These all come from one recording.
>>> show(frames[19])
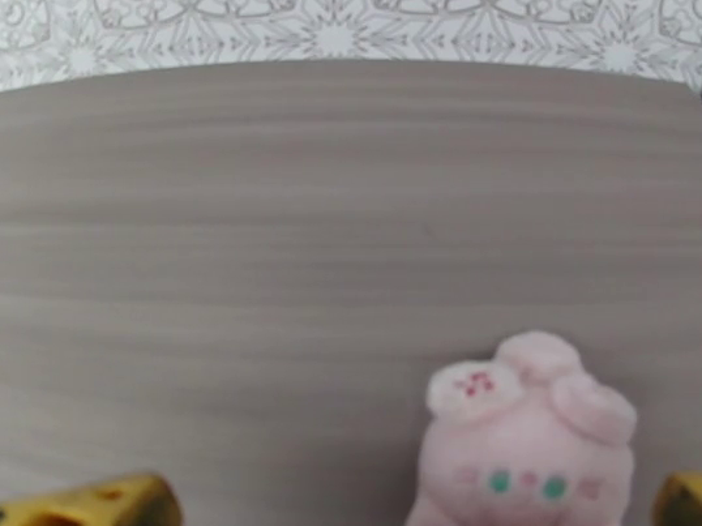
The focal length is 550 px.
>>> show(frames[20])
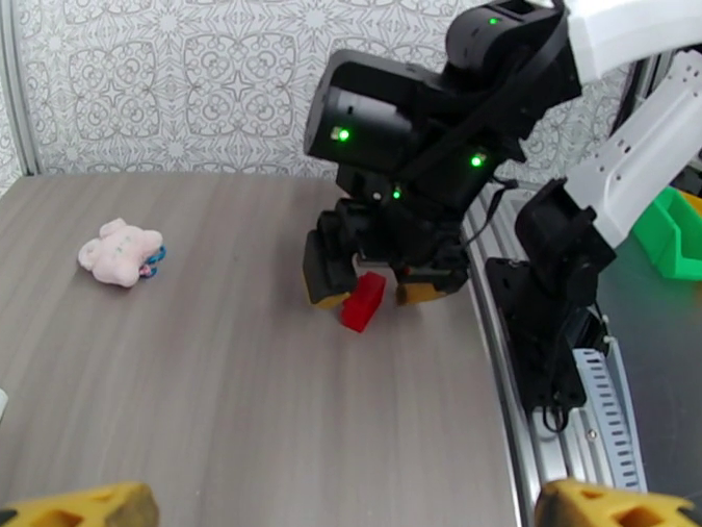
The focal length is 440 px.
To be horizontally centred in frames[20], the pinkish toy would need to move right.
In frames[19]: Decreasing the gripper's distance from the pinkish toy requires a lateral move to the right.
